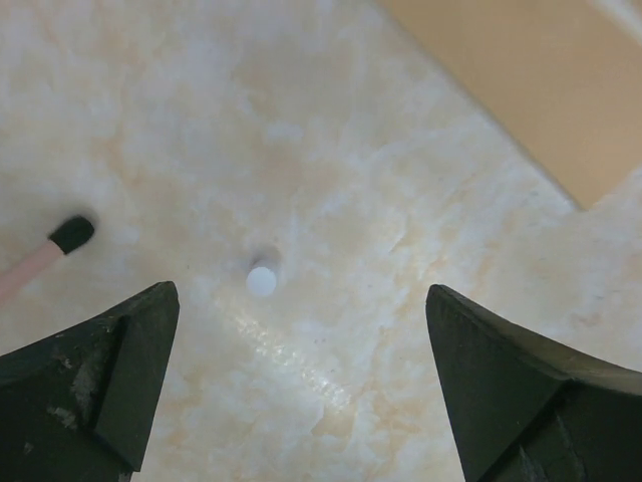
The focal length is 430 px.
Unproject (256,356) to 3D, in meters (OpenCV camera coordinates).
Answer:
(-0.047, 0.084, 0.313)

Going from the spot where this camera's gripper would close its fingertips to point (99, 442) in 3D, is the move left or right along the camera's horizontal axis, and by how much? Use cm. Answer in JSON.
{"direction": "left", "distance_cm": 4.1}

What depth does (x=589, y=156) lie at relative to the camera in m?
0.284

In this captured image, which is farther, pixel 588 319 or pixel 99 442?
pixel 588 319

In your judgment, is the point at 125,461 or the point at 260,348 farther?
the point at 260,348

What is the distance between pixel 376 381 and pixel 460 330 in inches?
8.41

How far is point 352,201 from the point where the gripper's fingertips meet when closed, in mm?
151

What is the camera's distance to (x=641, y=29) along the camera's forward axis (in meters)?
0.267

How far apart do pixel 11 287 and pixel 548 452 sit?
0.946ft

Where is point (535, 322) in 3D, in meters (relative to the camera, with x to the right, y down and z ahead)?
(0.149, 0.057, 0.308)

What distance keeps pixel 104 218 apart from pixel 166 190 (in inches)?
1.91

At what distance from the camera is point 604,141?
0.282m

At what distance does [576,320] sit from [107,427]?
31.0 cm

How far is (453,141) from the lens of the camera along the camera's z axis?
28.2 cm

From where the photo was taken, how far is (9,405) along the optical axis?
0.062 metres

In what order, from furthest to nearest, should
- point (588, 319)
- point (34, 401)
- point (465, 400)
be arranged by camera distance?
point (588, 319) > point (465, 400) > point (34, 401)

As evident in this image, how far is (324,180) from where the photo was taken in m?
0.287

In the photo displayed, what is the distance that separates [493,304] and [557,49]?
16.7 cm

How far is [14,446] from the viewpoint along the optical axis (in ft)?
0.210

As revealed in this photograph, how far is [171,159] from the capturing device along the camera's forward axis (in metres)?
0.283

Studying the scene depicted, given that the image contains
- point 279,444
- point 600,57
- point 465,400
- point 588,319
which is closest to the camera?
point 465,400

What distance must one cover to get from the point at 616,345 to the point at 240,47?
12.83 inches

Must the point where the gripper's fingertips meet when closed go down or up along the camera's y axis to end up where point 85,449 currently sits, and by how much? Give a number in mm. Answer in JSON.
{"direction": "down", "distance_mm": 23}

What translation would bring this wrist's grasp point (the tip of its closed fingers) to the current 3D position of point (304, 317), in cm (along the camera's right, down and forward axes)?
(-0.4, 3.5, 15.8)

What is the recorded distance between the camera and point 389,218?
29.2 cm

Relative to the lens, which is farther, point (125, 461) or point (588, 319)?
point (588, 319)

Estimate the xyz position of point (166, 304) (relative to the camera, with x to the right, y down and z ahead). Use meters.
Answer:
(-0.048, 0.020, 0.133)
